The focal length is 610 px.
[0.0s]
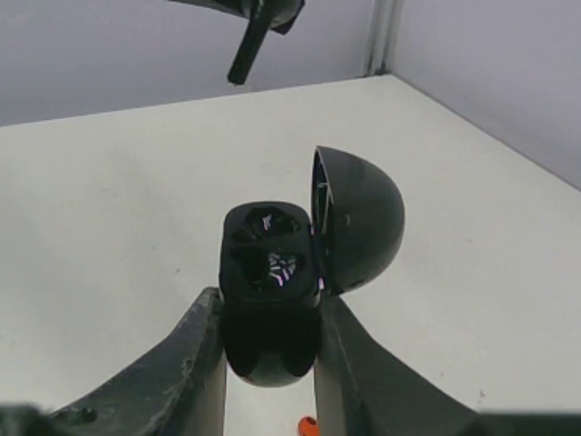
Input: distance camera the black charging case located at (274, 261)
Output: approximately 12.9 centimetres
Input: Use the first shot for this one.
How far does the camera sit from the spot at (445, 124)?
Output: approximately 74.1 centimetres
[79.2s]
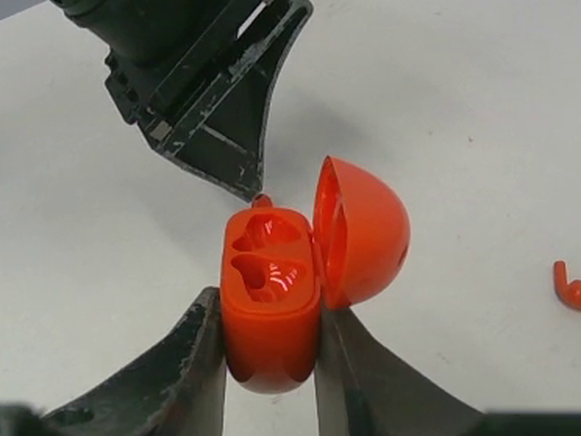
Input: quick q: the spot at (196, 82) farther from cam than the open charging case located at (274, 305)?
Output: yes
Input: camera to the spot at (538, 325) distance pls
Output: approximately 31.7 centimetres
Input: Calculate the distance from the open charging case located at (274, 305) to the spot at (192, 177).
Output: approximately 32.5 centimetres
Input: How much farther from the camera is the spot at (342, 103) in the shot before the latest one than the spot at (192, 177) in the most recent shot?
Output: 33.2 centimetres
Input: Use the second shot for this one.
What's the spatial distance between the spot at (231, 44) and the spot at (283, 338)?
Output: approximately 20.2 centimetres
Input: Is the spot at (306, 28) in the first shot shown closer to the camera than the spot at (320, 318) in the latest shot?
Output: no
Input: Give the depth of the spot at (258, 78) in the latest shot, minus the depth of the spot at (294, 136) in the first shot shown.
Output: -37.0 centimetres
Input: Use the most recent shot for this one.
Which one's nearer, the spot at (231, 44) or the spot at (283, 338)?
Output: the spot at (283, 338)
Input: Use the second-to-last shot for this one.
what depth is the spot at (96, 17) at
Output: approximately 69.8 centimetres
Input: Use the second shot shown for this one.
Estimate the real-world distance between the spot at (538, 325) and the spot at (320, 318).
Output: approximately 23.2 centimetres
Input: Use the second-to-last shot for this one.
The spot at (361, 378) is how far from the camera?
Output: approximately 9.1 centimetres
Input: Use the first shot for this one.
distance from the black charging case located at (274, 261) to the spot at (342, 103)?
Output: approximately 65.7 centimetres
